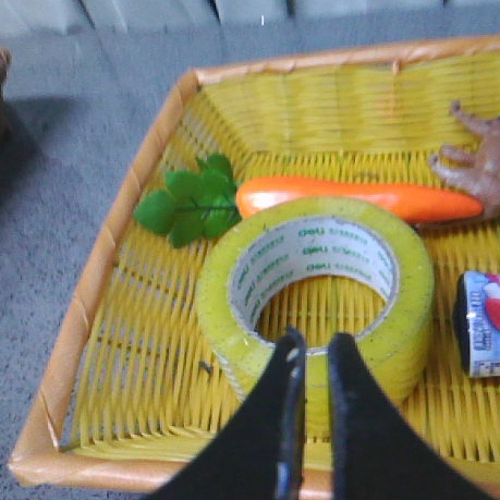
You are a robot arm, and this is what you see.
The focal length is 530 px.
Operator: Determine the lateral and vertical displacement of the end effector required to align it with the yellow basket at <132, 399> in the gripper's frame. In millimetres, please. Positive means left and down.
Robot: (81, 92)
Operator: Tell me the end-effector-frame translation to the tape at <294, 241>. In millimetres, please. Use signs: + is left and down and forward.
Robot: (6, 37, 167)
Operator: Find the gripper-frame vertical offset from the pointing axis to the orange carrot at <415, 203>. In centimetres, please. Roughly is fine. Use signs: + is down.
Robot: 2
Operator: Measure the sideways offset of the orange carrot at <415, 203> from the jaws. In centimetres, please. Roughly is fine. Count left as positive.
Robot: -6
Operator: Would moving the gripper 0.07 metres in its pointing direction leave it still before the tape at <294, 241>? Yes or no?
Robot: yes
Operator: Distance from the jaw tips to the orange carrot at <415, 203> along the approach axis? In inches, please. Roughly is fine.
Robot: 7
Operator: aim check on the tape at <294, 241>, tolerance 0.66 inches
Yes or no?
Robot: no
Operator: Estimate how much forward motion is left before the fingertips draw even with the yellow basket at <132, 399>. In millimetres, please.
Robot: 108
